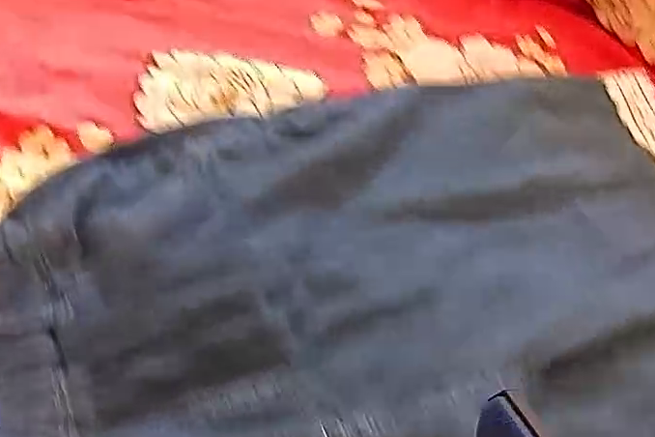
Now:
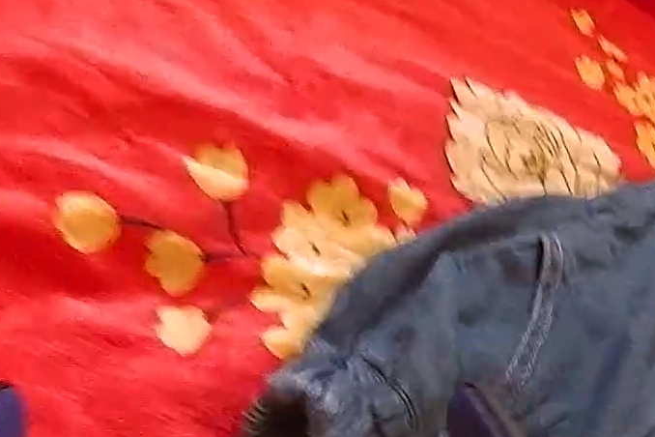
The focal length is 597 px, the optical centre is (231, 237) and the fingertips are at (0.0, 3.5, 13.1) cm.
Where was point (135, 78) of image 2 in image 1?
out of view
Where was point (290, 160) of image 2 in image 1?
[8, 123]
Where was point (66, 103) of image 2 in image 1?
out of view
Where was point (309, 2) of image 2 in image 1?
[58, 19]
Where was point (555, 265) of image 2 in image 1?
[192, 160]
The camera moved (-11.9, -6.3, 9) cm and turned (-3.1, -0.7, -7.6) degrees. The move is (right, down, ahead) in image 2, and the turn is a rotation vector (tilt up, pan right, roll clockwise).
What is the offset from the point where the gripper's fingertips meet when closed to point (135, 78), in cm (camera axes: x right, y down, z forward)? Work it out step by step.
In image 1: out of view, so can't triangulate
Estimated depth ≈ 18.8 cm
Right of the camera ≈ -3.1 cm
Down from the camera ≈ -5.2 cm
Offset = (right, down, depth) - fingertips = (-3.1, -5.2, 18.8) - (0.0, 3.5, 13.1) = (-3.1, -8.7, 5.7) cm
If I closed now, would that point be between the fingertips? no
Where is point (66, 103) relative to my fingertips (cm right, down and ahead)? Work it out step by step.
In image 1: out of view, so can't triangulate
Estimated depth ≈ 17.8 cm
Right of the camera ≈ -5.2 cm
Down from the camera ≈ -4.2 cm
Offset = (right, down, depth) - fingertips = (-5.2, -4.2, 17.8) - (0.0, 3.5, 13.1) = (-5.2, -7.7, 4.7) cm
If I closed now, would that point be between the fingertips? no
